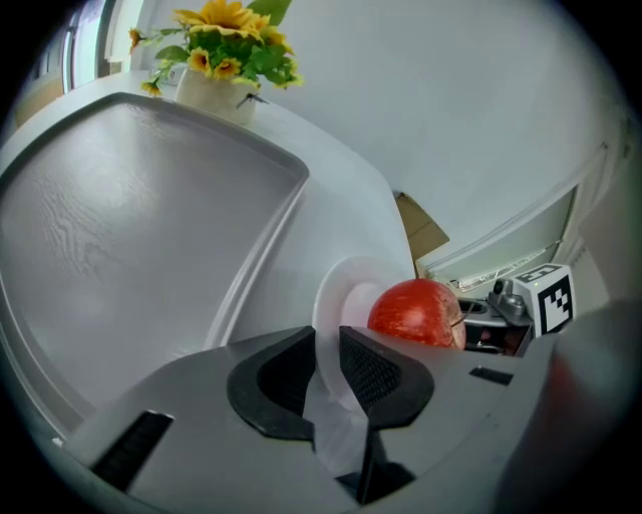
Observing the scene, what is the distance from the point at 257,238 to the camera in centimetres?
11.2

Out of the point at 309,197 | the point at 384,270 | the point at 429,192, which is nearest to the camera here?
the point at 384,270

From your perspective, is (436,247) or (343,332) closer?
(343,332)

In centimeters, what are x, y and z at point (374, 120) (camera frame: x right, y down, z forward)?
(18.5, -48.6, 41.9)

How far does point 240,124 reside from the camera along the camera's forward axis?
175 millimetres

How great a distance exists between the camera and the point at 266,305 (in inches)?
3.85

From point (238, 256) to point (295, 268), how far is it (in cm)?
4.6

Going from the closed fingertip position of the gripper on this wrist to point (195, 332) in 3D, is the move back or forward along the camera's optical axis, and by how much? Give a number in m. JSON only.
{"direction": "back", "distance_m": 0.045}

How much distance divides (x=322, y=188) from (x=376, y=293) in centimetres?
15.5

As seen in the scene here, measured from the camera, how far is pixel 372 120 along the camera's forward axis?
1.378 ft

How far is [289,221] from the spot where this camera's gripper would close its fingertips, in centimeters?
10.0

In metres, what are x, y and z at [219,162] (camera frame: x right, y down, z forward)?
(-0.103, -0.093, 0.117)

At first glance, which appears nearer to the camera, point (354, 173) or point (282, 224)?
point (282, 224)

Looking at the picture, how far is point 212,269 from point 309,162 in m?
0.216

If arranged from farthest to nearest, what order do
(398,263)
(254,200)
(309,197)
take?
(398,263), (309,197), (254,200)

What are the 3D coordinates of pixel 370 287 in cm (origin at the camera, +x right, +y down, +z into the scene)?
(4.7, 3.2, 14.5)

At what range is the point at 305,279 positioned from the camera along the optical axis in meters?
0.124

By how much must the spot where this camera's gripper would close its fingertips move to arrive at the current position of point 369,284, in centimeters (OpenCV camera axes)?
(3.9, -2.5, 3.6)

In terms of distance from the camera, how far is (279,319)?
0.322ft

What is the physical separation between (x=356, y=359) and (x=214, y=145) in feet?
0.766

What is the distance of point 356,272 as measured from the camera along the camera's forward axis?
5.53 inches

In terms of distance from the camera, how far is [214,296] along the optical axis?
0.261 ft

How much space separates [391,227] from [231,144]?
0.279 meters

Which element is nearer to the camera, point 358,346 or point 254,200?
point 358,346

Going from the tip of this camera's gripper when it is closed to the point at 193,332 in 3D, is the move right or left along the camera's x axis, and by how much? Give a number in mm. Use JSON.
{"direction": "left", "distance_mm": 82}

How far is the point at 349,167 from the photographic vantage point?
303 mm

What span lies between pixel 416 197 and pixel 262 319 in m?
0.841
